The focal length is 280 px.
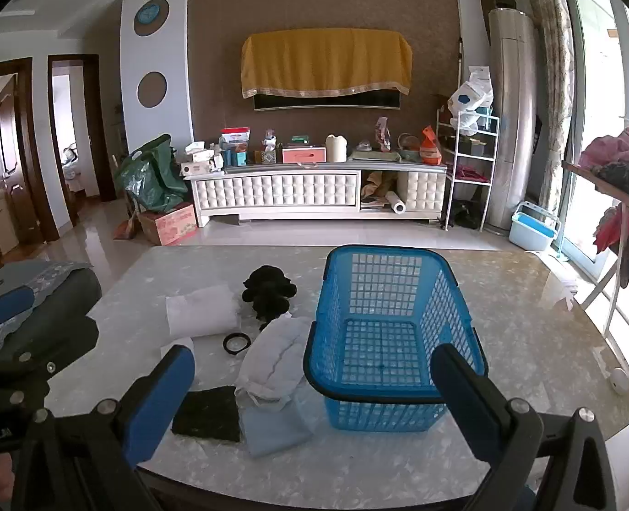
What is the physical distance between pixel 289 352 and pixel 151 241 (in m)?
1.693

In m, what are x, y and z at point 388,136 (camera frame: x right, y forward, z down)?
(0.454, 1.575, -0.734)

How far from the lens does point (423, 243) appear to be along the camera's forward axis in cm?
156.5

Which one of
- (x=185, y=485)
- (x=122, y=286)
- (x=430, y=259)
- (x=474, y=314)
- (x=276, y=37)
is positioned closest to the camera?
(x=185, y=485)

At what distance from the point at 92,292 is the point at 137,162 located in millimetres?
995

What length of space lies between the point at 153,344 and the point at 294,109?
5.728 ft

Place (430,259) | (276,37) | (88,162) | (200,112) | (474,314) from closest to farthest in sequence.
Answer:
(430,259)
(474,314)
(276,37)
(200,112)
(88,162)

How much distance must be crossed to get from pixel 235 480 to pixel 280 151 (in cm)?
166.2

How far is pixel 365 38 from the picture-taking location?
4.550ft

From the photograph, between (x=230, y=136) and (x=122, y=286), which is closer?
(x=122, y=286)

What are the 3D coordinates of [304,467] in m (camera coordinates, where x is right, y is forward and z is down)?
(-0.011, 0.245, 0.234)

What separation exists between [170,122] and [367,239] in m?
1.705

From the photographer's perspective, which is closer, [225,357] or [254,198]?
[225,357]

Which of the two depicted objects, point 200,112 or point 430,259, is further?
point 200,112

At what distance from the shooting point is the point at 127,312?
471 mm

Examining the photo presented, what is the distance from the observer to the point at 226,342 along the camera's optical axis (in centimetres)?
41.0

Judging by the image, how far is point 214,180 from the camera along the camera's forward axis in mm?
1671

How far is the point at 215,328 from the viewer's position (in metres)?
0.413

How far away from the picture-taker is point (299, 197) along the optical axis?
1.729 m

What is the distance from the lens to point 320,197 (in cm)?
172.7

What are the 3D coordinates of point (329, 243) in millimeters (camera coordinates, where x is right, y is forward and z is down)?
(87, 1581, -69)

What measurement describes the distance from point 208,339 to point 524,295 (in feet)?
2.107

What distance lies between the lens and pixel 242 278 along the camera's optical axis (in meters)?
0.580
